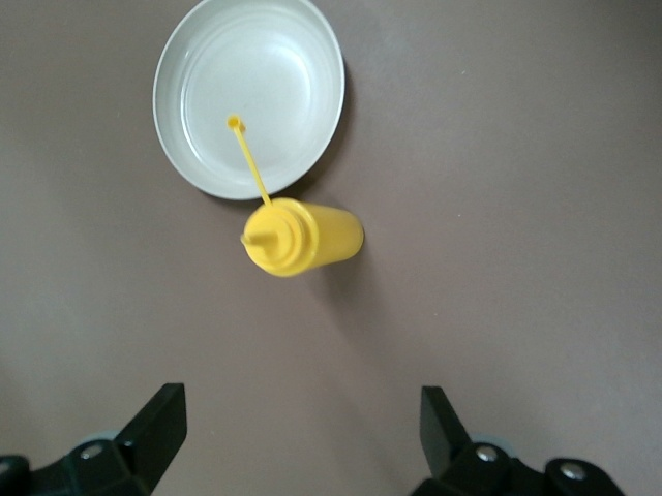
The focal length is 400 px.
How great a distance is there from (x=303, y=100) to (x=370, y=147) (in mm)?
78

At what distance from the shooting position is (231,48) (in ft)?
1.297

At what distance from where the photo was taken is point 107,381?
1.514 feet

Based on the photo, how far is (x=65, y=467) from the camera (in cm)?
10.0

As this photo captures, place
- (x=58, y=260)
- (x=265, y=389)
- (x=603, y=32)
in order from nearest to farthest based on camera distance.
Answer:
1. (x=603, y=32)
2. (x=265, y=389)
3. (x=58, y=260)

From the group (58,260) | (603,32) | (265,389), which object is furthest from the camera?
(58,260)

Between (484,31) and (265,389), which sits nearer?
(484,31)

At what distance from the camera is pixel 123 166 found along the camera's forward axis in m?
0.444

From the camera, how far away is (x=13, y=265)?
19.34 inches

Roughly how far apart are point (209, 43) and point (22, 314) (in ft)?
1.309

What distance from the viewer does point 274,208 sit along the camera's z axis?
0.239 metres

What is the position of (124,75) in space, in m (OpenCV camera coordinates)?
(-0.231, -0.192, 0.439)

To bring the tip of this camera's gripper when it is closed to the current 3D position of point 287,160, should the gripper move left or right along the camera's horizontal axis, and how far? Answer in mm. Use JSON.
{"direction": "left", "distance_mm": 34}

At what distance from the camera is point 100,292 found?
0.458m

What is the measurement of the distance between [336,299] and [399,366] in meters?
0.085

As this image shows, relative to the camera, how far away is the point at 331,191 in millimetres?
381

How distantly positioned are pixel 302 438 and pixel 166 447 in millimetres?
295

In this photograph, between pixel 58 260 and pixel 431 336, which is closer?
pixel 431 336

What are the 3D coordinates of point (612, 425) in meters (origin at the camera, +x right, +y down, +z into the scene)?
(0.229, 0.144, 0.325)

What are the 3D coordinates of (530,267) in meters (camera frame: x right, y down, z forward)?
(0.166, 0.015, 0.337)

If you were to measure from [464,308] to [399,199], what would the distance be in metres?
0.112

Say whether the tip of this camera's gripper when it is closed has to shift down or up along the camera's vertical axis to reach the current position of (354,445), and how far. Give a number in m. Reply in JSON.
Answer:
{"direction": "down", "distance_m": 0.130}

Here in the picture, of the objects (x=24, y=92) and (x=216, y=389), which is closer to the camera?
(x=216, y=389)

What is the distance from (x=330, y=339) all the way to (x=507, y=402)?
166mm

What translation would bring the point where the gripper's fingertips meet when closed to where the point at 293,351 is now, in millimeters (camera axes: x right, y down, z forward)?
(-29, 42, 234)

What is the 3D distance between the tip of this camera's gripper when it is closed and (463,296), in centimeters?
22.7

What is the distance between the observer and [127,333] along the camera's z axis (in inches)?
17.74
